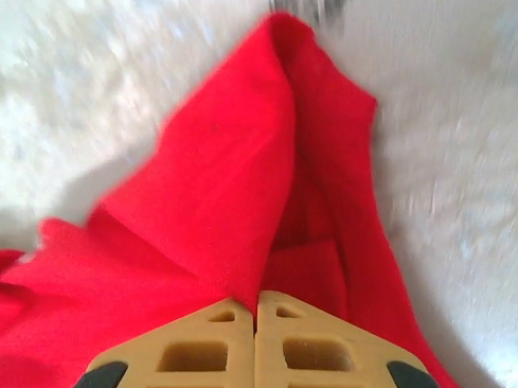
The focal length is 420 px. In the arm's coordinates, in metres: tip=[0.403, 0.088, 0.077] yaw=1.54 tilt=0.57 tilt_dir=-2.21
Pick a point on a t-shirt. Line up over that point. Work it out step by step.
T-shirt: at (247, 176)
Spot straight below the gripper: (332, 242)
Offset right in the image ≈ -0.024 m
Offset up in the image ≈ 0.023 m
Image right, in the arm's axes = (cos(yaw), sin(yaw)) = (cos(1.54), sin(1.54)) = (0.031, 1.000)
Image up, in the arm's axes = (-sin(yaw), cos(yaw)) = (-1.000, 0.031)
Move = offset right × image right + offset up × image up = -0.024 × (0.031, 1.000) + 0.023 × (-1.000, 0.031) = (-0.024, -0.023) m
Goal = tip + move = (0.403, 0.088) + (-0.024, -0.023) = (0.379, 0.065) m
Distance to move = √((-0.024)² + (-0.023)²) = 0.033 m
Lined up before moving (within 0.02 m)? 0.033 ≥ 0.02, so no
